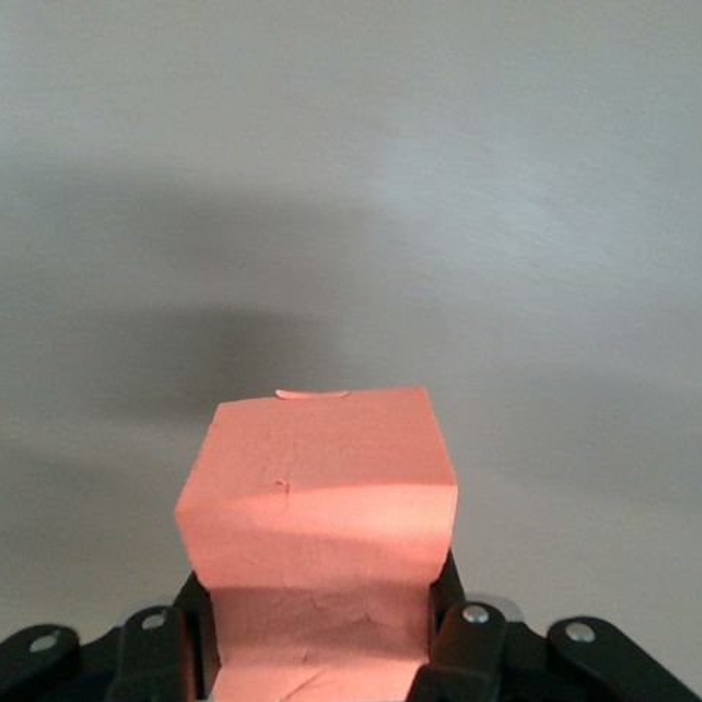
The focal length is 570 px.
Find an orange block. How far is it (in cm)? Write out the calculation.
Pixel: (315, 507)
Edges: (189, 554), (449, 543)
Apparent size = √((449 - 189)² + (554 - 543)²) = 260 px
True size ≈ 5.7 cm
Depth = focal length · true size / apparent size = 570 · 5.7 / 260 = 12.5 cm
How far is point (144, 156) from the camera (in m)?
0.301
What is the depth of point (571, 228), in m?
0.311
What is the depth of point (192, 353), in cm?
32.8
